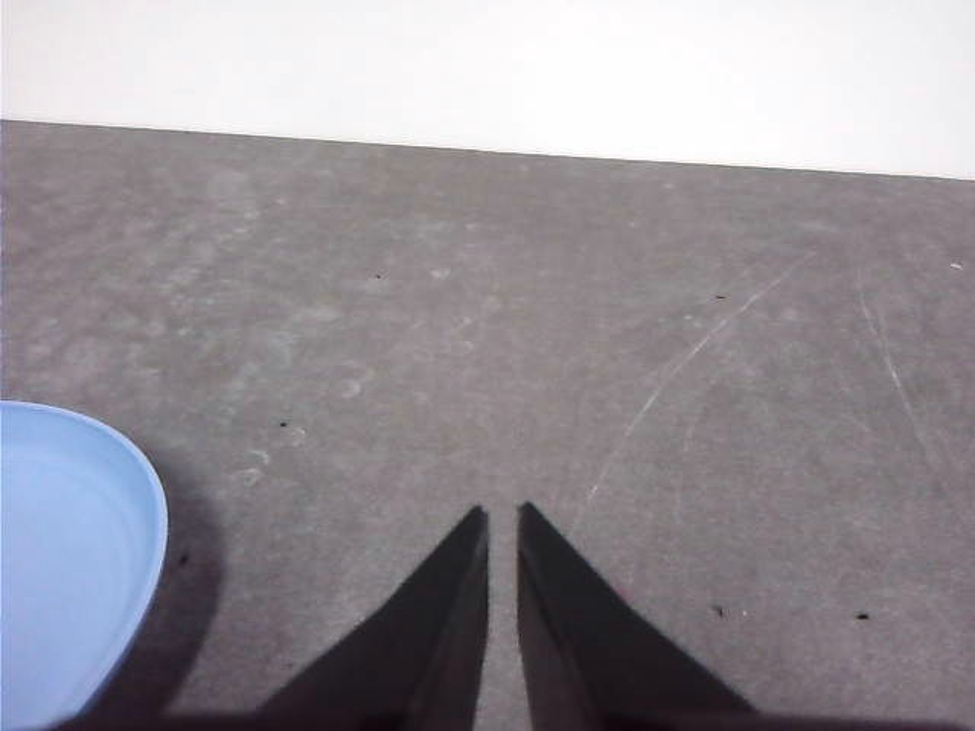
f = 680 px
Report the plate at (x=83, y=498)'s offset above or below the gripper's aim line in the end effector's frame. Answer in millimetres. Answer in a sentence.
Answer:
For the arm to point straight at the plate at (x=83, y=498), its up/down shift in gripper coordinates is 76 mm down.
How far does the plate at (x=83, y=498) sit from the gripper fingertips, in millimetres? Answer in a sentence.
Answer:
Measured at the fingertips, my distance to the plate at (x=83, y=498) is 224 mm.
